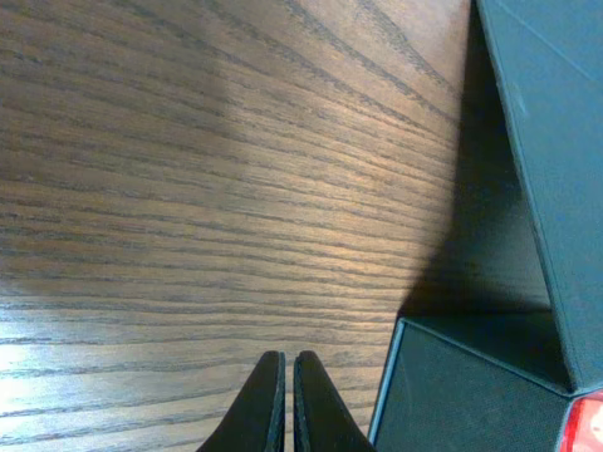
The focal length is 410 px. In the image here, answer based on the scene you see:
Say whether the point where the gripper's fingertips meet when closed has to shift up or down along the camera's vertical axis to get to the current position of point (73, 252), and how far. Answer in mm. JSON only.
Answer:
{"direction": "up", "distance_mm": 26}

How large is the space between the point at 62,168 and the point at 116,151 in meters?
0.016

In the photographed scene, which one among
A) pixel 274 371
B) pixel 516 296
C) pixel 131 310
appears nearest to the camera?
pixel 274 371

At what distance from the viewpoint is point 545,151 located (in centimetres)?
19.2

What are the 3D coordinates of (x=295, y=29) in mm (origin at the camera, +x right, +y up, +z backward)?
(-2, 71, -147)

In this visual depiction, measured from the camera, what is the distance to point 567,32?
25.0 centimetres

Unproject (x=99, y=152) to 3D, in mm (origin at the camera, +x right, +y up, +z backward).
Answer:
(-59, 22, -117)

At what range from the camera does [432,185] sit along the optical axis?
0.687 ft

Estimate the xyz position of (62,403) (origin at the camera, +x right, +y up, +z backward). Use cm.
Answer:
(-7.5, -5.6, -12.4)

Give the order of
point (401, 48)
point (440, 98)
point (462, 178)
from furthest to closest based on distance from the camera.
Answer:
point (462, 178), point (440, 98), point (401, 48)

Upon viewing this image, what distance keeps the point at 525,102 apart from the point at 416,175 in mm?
60

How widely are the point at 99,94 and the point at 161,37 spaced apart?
0.026 metres

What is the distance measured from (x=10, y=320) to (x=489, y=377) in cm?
17.7

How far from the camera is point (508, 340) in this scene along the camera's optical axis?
7.87 inches

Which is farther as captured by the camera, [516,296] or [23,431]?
[516,296]

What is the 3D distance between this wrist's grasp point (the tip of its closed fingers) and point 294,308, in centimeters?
7.7

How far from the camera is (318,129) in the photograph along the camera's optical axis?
161 mm

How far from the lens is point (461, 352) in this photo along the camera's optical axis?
0.185 metres

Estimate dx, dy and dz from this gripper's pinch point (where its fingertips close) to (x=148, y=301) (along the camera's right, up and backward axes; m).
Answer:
(-0.047, 0.008, -0.040)

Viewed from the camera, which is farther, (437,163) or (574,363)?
(437,163)

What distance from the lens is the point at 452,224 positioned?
0.226 m

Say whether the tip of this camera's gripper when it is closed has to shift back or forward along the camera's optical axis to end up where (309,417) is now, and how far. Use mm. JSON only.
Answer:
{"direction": "back", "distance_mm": 32}

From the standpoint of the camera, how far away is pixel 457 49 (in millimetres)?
201

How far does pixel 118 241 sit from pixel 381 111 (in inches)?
4.72

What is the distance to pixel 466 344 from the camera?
0.601 feet

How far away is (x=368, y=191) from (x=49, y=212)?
12.5 centimetres

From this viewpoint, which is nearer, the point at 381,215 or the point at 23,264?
the point at 23,264
